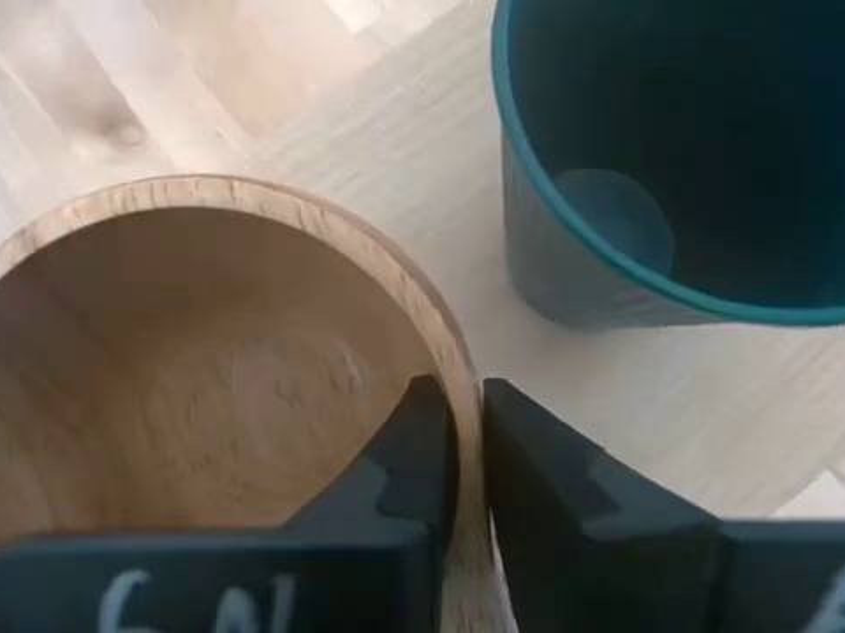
What lateral offset separates the wooden cup seen at (185,387) from the gripper's fingertips? (in mm) Just the number. Count right as positive.
-64
What is the depth value of the wooden cup seen at (185,387)? (in mm) Just the number.
136
